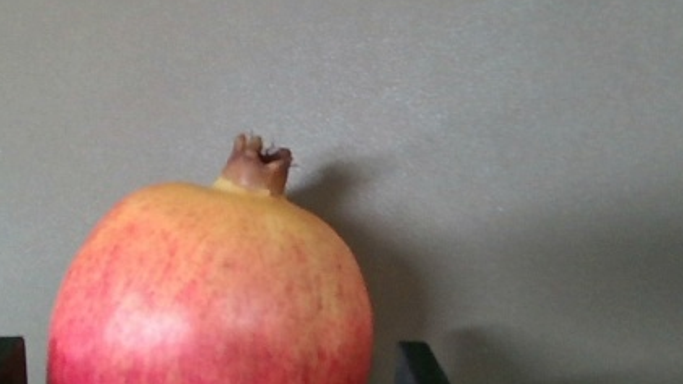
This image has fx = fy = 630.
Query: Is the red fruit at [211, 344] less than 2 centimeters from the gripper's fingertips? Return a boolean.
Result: false
